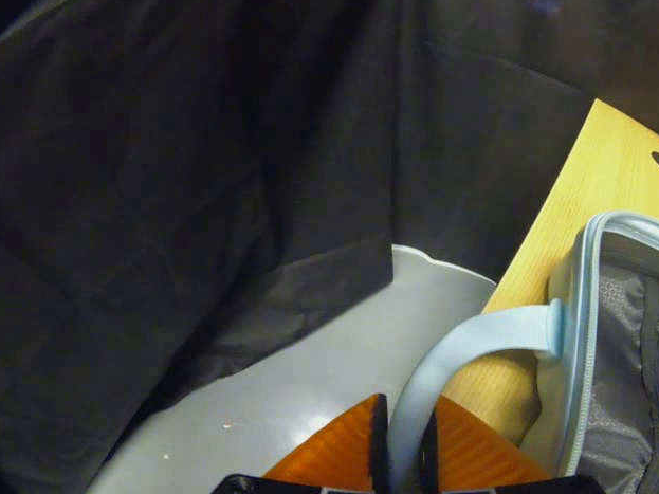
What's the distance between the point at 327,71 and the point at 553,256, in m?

0.450 m

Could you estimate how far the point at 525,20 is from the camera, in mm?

373 mm

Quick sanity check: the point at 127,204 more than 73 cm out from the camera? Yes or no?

no

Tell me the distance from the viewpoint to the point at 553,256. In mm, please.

206 mm

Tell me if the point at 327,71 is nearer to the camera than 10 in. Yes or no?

no

